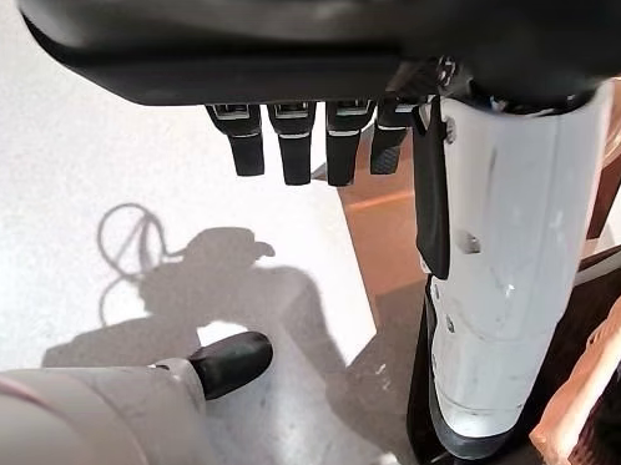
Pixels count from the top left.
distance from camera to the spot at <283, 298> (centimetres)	56.9
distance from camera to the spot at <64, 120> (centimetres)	55.3
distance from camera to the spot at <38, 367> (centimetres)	47.9
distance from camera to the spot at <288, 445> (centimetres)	52.4
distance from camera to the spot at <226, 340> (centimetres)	52.8
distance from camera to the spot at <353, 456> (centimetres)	53.9
